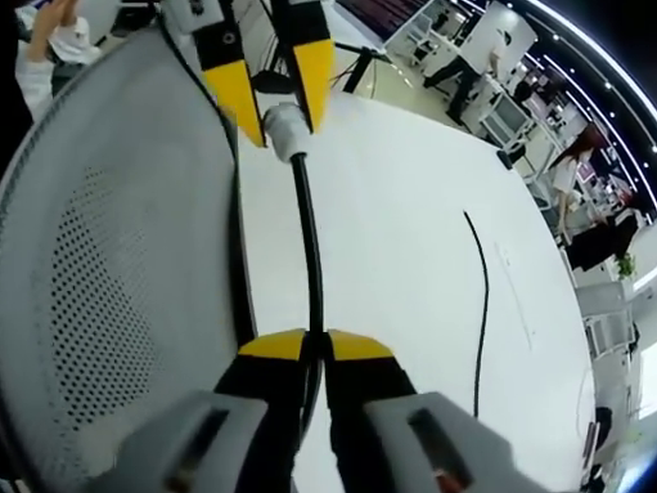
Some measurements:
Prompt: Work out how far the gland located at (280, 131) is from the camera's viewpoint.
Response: Estimated at 0.122 m.

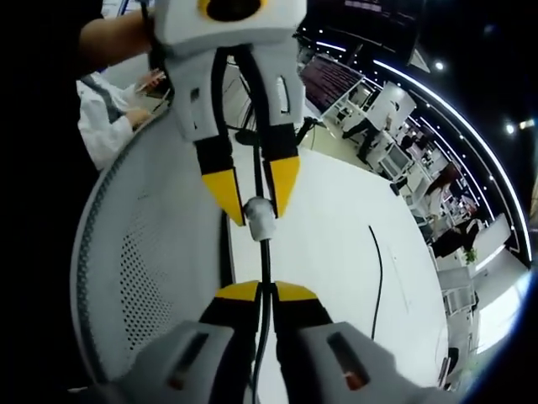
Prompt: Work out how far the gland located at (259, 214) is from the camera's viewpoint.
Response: Estimated at 0.120 m.

